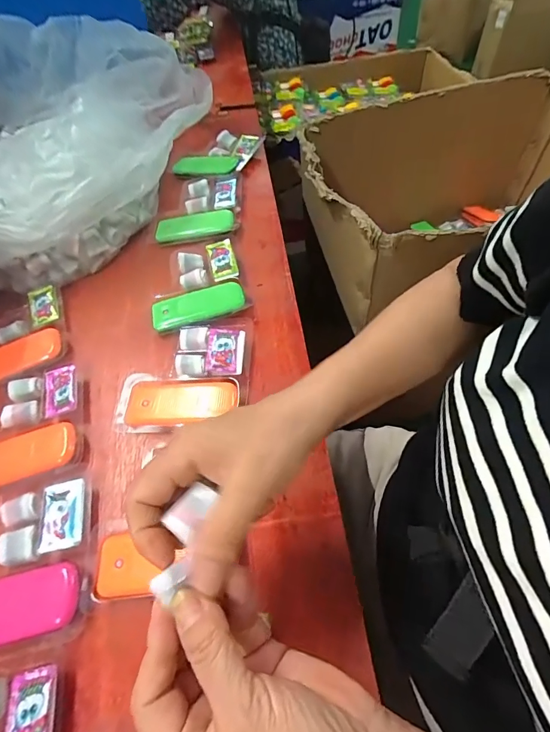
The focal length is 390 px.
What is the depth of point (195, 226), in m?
0.519
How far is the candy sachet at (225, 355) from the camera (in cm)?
40.0
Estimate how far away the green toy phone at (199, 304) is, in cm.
44.5
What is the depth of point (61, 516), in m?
0.318
